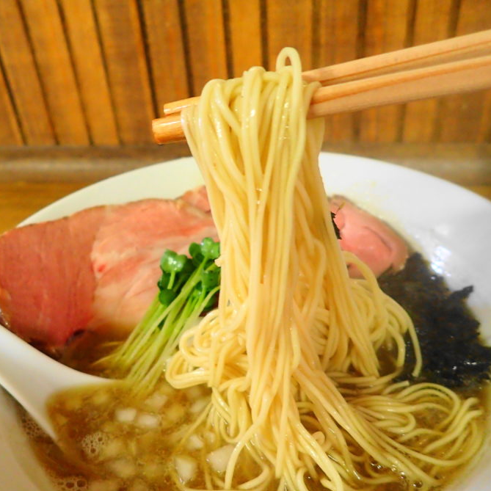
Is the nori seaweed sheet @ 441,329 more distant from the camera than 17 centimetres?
yes
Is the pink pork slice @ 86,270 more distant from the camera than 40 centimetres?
no
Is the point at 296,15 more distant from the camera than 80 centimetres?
no
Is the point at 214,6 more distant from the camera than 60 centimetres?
no
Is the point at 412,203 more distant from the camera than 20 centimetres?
yes
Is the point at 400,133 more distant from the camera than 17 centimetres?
yes
